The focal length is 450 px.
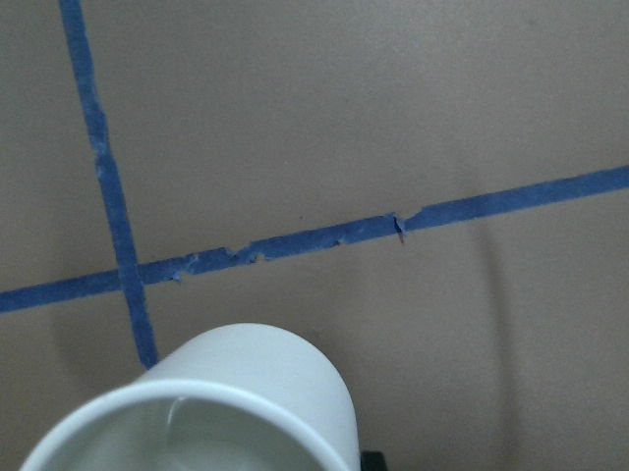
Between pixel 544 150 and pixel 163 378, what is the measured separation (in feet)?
0.579

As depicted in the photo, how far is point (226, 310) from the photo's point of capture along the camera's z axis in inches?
8.10

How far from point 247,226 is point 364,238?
5.3cm

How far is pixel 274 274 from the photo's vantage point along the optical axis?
20.4 centimetres

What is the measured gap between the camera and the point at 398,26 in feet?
0.654

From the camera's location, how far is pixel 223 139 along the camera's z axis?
20.4 centimetres

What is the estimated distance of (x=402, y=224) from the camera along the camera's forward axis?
0.200m

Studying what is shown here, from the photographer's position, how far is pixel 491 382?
0.659 feet

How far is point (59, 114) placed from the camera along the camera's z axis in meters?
0.207

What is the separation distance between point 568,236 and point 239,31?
17.1cm

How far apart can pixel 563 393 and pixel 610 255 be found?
64mm

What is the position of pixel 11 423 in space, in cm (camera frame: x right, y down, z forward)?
(-14.3, 8.9, 21.2)

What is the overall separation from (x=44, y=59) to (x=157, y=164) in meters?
0.071

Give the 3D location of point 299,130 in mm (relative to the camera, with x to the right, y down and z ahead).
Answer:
(-7, -46, 202)

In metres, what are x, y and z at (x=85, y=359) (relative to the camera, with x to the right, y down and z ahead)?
(-0.106, 0.058, 0.209)

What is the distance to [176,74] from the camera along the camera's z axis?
204mm

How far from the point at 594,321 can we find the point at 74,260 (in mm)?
234

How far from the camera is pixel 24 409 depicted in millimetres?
211
